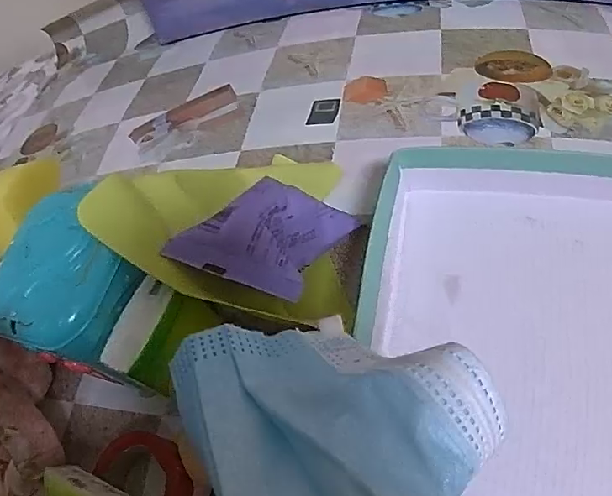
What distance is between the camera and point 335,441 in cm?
9.9

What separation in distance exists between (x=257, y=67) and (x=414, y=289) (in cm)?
24.8

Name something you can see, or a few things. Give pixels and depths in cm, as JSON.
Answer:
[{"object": "pale blue pleated face mask", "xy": [331, 446], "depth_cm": 9.8}]

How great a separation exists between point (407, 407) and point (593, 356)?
14.7 cm

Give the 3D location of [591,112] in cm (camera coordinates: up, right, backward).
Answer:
(9.5, 17.6, -28.3)

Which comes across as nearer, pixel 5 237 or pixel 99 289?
pixel 99 289

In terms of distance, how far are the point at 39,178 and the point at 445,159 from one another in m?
0.224

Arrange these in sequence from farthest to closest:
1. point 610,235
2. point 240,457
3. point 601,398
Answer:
point 610,235
point 601,398
point 240,457

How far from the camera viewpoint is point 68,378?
0.931 ft

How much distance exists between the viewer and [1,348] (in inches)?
9.33

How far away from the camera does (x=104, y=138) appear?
423mm

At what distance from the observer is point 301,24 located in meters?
0.429

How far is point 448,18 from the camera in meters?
0.377

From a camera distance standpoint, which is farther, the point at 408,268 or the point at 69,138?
the point at 69,138

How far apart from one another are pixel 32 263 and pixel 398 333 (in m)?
0.174

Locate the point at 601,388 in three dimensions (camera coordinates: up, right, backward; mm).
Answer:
(-54, 129, -191)

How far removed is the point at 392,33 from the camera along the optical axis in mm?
381

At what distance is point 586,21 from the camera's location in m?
0.337
